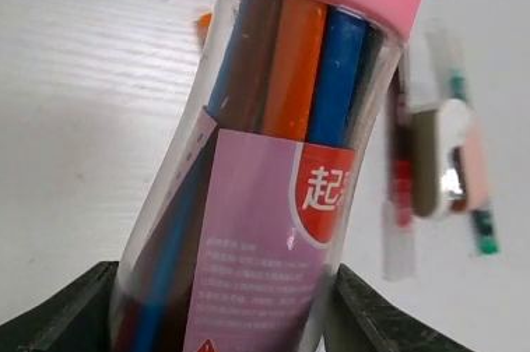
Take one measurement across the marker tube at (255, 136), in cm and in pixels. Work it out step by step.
Physical size ~ 3.8 cm
Edge pixels: (183, 114), (360, 168)
Size in pixels = sqrt((360 - 183)**2 + (168 - 114)**2) = 185 px
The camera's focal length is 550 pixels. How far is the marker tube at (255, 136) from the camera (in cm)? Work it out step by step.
Depth = focal length * physical size / size in pixels = 550 * 3.8 / 185 = 11.3 cm
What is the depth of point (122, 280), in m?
0.120
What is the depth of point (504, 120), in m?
0.347
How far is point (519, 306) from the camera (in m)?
0.359
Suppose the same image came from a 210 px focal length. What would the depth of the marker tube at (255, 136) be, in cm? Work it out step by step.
Depth = focal length * physical size / size in pixels = 210 * 3.8 / 185 = 4.3 cm
